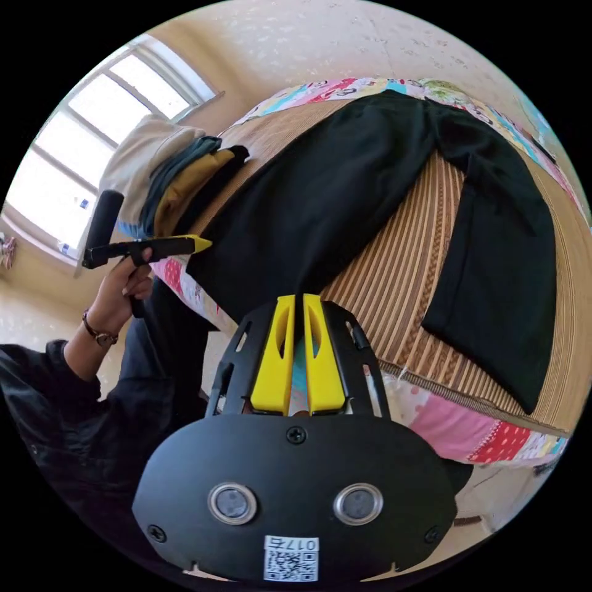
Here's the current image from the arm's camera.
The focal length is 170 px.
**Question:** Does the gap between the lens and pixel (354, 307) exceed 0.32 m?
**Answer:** No

